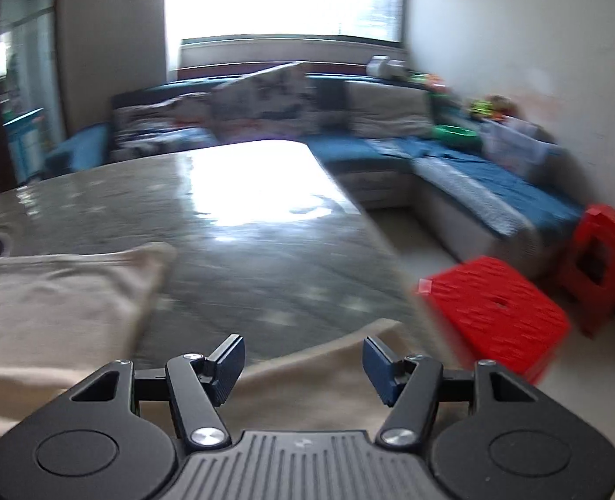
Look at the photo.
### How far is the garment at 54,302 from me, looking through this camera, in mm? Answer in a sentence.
The garment at 54,302 has a depth from the camera of 233 mm.

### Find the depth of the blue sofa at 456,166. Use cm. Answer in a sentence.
From the viewpoint of this photo, the blue sofa at 456,166 is 153.0 cm away.

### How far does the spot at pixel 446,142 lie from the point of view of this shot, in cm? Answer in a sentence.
From the lens, the spot at pixel 446,142 is about 182.3 cm away.

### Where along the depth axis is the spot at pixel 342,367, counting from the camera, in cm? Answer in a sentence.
The range from the camera to the spot at pixel 342,367 is 20.7 cm.

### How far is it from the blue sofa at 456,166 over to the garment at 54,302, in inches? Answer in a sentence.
The blue sofa at 456,166 and the garment at 54,302 sit about 67.6 in from each other.

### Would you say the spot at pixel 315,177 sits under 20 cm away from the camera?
No.

